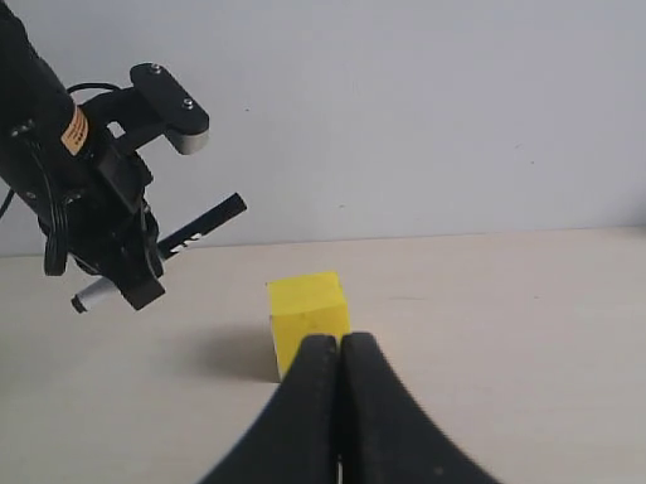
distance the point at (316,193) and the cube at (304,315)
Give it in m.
Best guess: 0.282m.
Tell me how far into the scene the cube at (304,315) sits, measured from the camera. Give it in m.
Depth: 0.442m.
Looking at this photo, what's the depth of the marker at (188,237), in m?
About 0.435m from the camera.
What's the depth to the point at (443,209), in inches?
The point at (443,209) sits about 27.2in away.
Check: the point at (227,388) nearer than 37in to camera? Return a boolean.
true
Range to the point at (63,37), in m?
That's 0.658m.
